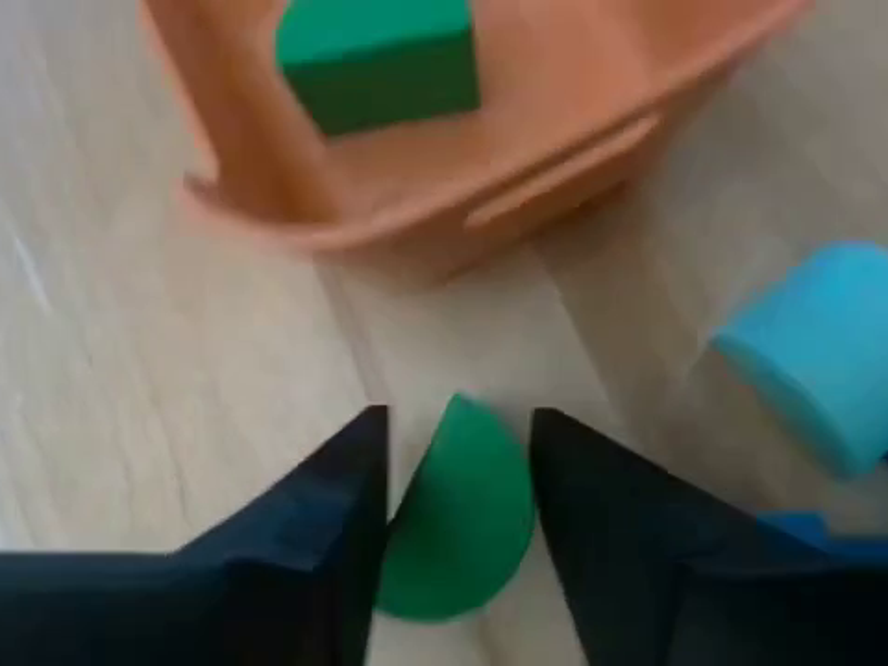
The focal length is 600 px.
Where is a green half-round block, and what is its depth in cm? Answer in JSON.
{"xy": [448, 518], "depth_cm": 10.0}
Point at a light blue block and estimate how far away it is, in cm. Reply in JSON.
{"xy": [855, 352], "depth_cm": 10.2}
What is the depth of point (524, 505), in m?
0.099
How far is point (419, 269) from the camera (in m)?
0.109
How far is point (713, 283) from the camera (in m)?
0.126
